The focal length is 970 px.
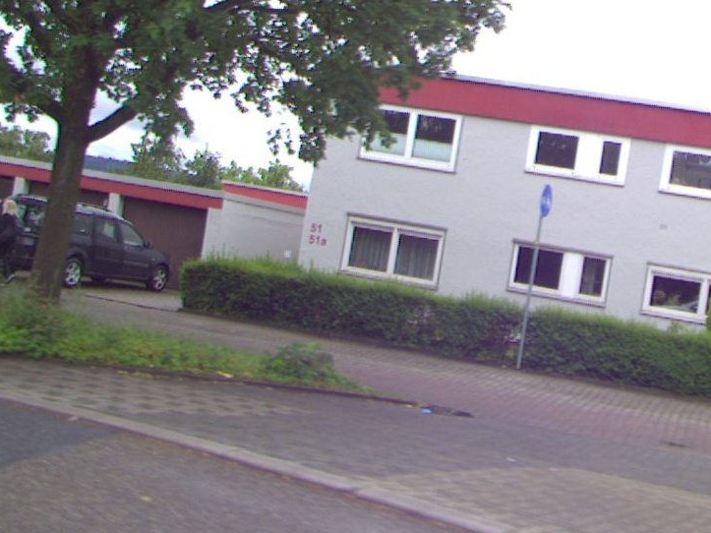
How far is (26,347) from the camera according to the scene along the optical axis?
9.77 meters

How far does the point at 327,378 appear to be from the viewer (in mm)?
12062

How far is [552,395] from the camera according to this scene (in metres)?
14.7

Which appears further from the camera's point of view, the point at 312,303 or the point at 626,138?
the point at 626,138

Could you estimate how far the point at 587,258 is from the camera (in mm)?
21718

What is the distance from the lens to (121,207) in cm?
2590

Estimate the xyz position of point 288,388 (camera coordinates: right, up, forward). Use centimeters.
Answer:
(-69, -131, 1130)

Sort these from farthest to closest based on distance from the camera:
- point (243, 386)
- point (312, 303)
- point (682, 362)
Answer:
1. point (312, 303)
2. point (682, 362)
3. point (243, 386)

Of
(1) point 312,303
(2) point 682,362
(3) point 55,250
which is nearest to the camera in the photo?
(3) point 55,250

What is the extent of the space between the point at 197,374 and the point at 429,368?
20.6 ft

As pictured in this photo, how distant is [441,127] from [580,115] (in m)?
6.62

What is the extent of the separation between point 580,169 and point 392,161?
453cm

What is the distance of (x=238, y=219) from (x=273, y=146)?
8970mm

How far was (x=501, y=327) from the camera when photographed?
1755cm

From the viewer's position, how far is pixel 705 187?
23.5 m

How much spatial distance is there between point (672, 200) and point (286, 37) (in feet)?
33.2

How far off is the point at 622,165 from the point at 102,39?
44.8ft

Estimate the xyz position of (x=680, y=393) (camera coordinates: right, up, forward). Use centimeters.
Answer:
(557, -214, 1611)

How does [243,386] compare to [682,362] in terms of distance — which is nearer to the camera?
[243,386]

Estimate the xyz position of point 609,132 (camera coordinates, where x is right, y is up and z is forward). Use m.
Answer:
(5.72, 2.94, 21.35)

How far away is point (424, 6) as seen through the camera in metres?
9.64

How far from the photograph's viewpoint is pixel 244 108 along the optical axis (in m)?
16.9

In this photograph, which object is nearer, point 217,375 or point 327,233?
point 217,375
